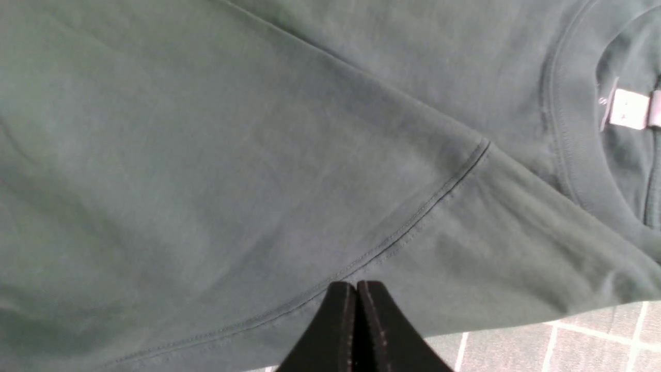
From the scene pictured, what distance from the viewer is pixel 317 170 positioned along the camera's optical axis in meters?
0.24

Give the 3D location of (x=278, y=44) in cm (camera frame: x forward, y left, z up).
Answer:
(23.8, 3.1, 7.6)

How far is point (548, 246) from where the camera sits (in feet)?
0.83

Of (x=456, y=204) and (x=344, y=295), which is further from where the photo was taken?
(x=456, y=204)

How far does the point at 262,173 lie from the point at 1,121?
12.4cm

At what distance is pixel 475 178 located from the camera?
24.8 centimetres

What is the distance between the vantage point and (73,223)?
228 millimetres

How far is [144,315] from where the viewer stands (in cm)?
23.3

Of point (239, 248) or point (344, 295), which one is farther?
point (239, 248)

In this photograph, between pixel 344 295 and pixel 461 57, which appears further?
pixel 461 57

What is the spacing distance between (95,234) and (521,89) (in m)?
0.23

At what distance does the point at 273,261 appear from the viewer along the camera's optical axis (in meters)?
0.24

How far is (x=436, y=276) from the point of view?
0.25m

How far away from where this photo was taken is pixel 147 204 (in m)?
0.23

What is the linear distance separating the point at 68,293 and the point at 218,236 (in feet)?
0.25

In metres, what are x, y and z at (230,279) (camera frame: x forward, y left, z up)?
(0.238, 0.056, -0.043)

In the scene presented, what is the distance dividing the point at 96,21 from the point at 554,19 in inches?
9.31
